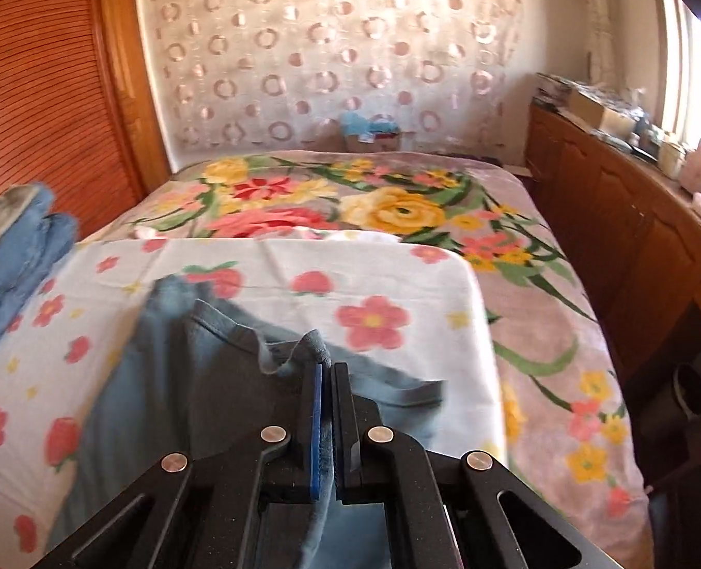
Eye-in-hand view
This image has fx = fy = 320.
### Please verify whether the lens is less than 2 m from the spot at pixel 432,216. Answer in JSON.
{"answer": true}

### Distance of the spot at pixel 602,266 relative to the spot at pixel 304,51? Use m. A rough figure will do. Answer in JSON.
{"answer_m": 1.9}

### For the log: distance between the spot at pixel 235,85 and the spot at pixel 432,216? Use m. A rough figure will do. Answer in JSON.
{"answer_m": 1.6}

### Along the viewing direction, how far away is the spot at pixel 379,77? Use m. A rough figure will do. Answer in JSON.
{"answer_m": 1.7}

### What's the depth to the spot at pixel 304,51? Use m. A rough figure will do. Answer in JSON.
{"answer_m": 1.6}

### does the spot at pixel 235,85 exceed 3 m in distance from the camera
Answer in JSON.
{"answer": false}

